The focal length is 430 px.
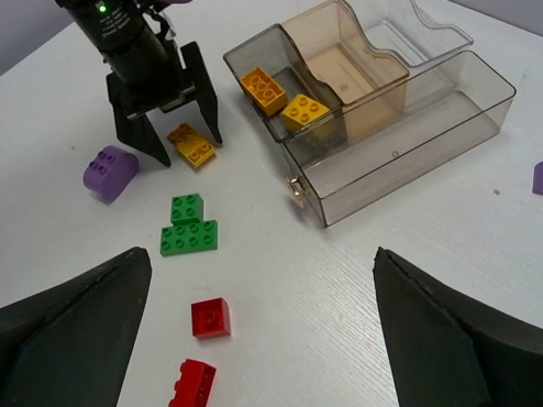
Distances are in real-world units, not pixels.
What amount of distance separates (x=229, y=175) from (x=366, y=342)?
24.5cm

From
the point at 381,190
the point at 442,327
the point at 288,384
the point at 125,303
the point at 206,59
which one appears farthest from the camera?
the point at 206,59

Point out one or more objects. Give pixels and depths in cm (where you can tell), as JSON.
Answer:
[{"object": "longer red brick", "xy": [189, 398], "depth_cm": 36.8}, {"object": "clear brownish box", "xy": [400, 151]}, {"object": "small red lego", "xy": [211, 317], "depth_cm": 41.4}]

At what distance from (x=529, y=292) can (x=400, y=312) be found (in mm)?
329

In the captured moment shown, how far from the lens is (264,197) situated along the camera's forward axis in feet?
1.601

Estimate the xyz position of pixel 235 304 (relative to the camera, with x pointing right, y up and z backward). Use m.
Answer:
(-0.036, -0.101, -0.433)

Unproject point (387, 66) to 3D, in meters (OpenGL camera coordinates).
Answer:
(0.130, 0.154, -0.483)

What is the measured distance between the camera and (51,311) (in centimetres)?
8.9

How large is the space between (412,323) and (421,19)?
50.1 cm

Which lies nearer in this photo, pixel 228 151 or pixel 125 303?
pixel 125 303

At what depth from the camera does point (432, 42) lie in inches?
20.32

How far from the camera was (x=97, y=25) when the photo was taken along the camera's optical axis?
1.285 ft

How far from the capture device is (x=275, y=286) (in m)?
0.433

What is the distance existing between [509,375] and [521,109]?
0.494 metres

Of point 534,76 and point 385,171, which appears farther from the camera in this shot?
point 534,76

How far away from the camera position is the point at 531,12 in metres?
0.505

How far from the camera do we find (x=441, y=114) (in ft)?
1.611

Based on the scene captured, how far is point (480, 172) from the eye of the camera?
0.446 metres
